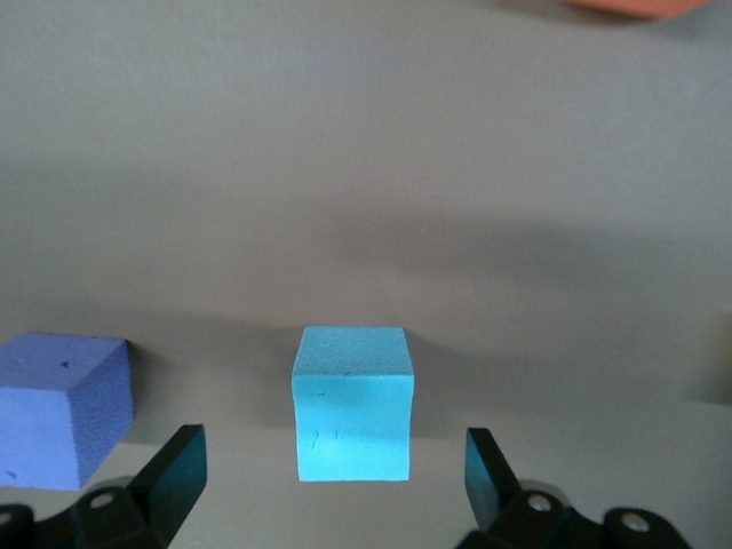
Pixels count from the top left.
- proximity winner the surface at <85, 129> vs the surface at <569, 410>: The surface at <85, 129>
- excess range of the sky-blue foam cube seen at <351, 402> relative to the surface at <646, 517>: 11.8 cm
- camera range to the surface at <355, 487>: 30.1 cm
